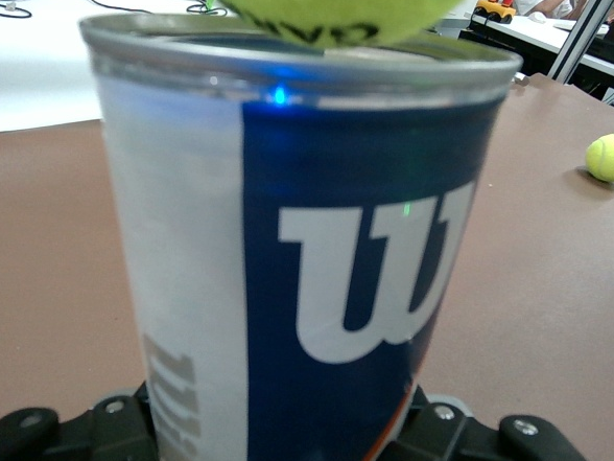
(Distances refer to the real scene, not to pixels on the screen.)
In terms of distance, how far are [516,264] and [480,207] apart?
92 mm

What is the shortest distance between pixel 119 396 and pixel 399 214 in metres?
0.10

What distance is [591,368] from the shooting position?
29.7cm

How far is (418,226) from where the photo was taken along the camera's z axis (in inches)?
2.88

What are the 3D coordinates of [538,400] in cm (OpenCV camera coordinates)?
(15.4, 11.4, 26.7)

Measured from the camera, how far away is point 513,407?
0.26 m

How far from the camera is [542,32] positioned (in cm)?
161.7

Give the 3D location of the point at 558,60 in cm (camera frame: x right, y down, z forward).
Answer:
(58.3, -39.6, 92.1)

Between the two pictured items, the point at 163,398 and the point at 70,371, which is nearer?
the point at 163,398

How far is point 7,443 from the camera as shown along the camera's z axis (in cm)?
9.5

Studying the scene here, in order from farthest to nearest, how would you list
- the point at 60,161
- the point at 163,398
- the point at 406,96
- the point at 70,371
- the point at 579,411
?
1. the point at 60,161
2. the point at 579,411
3. the point at 70,371
4. the point at 163,398
5. the point at 406,96

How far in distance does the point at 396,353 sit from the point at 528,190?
49.5 cm

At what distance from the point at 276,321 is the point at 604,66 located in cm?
174.3

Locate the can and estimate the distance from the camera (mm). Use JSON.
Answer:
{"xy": [289, 266], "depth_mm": 69}

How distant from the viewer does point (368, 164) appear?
6.3cm

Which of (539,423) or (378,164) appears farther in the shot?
(539,423)

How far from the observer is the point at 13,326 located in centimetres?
24.1

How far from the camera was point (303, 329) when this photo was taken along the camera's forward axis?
2.97 inches
